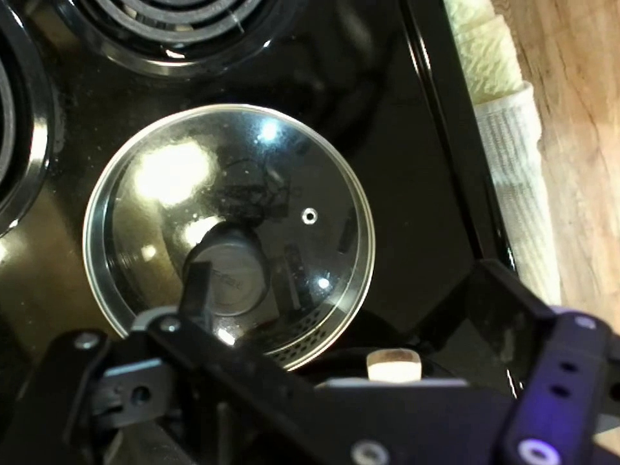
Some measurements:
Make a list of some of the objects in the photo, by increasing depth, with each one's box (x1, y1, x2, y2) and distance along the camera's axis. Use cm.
1. coil stove burner: [57, 0, 304, 78], 31.4 cm
2. glass pot lid: [83, 105, 375, 369], 35.4 cm
3. white towel: [445, 0, 561, 304], 39.7 cm

